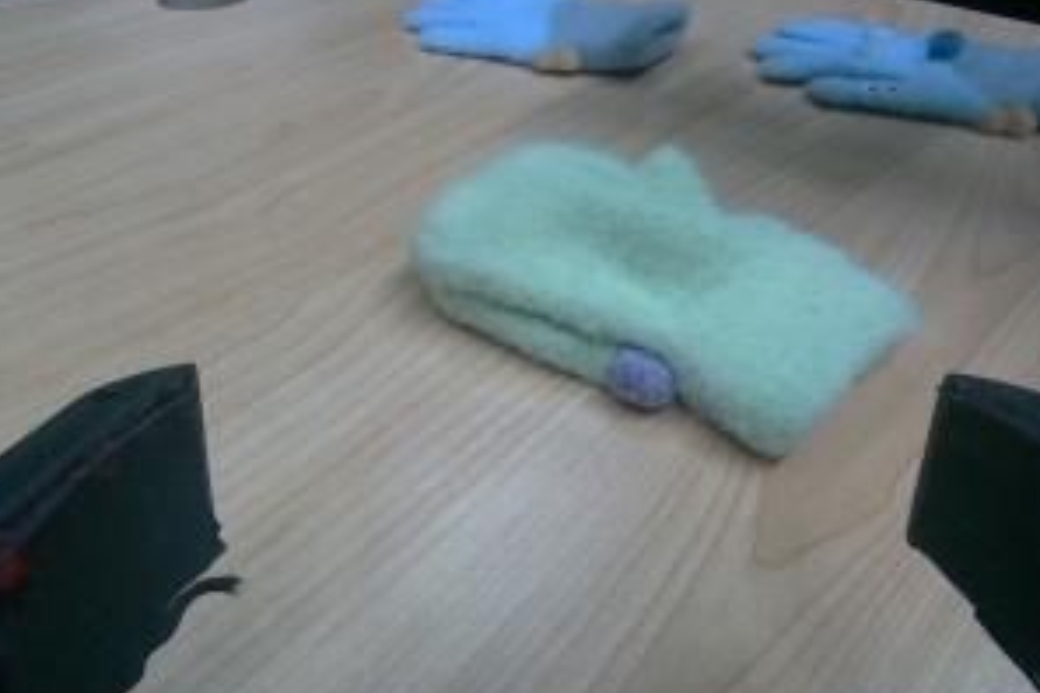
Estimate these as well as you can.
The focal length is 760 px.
Someone behind the camera is looking at the blue glove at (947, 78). Which way should they turn their head to see the mitten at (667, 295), left or right?
Left.
If this photo were rotated 90 degrees clockwise, would the blue glove be above or below the mitten?
Below.
